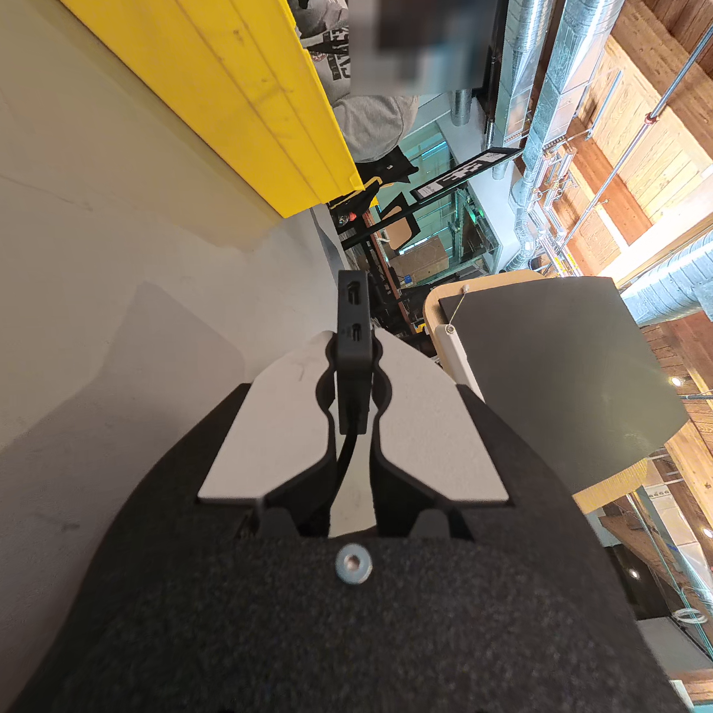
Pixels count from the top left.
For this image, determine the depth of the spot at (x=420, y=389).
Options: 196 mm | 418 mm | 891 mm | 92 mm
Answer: 92 mm
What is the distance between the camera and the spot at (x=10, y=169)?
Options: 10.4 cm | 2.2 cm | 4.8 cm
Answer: 10.4 cm
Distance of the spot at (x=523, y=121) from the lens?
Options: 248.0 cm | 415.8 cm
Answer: 415.8 cm
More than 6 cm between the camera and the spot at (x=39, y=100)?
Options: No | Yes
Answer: Yes
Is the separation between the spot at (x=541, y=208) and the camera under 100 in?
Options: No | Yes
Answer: No
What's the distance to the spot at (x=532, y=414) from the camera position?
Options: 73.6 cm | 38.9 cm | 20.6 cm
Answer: 38.9 cm
